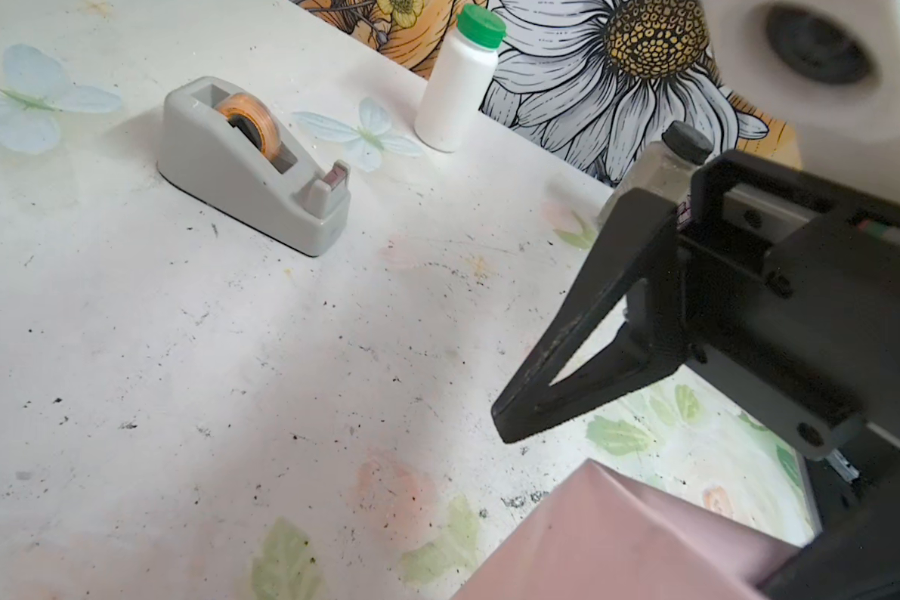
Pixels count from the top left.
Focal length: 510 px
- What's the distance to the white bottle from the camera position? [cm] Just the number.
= 42.5
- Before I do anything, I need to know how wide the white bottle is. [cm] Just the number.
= 4.8
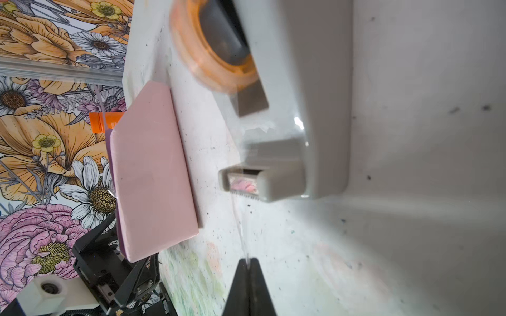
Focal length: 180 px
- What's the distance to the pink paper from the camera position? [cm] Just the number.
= 21.1
